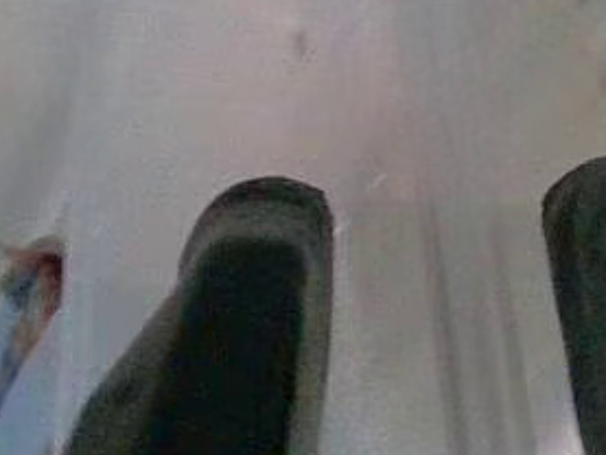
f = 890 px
<question>Is the point at <587, 281> nearer to the point the photo was taken from than the point at <1, 147>? Answer yes or no.</question>
<answer>yes</answer>
<question>For this image, is the camera closer to the point at <285, 193> or not, when compared with the point at <285, 355>? Answer yes or no.</question>
<answer>no</answer>
<question>The point at <281, 359> is how far from the camera, in inches? Round it. Leave out the unit.</question>
<answer>3</answer>
